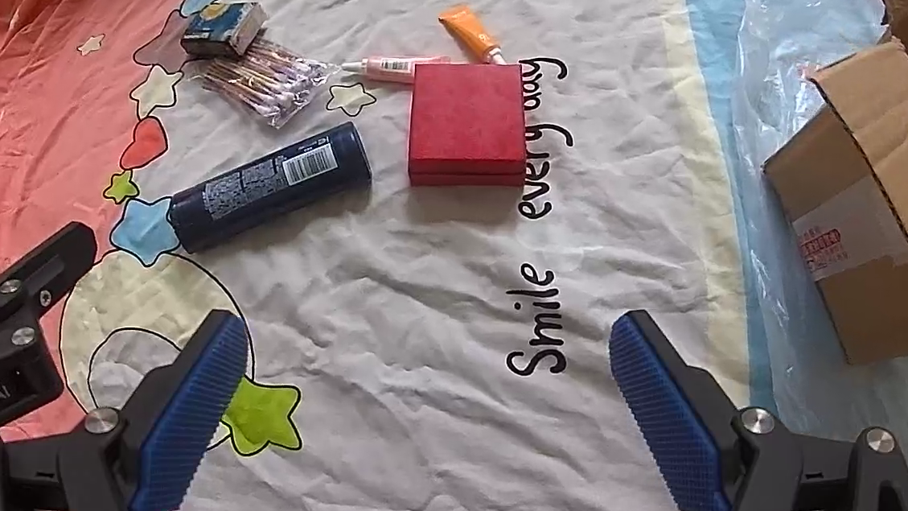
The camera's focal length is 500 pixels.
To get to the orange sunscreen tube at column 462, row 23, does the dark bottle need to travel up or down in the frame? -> Up.
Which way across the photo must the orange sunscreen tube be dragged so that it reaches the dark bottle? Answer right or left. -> Left.
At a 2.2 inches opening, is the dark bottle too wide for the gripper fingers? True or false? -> False.
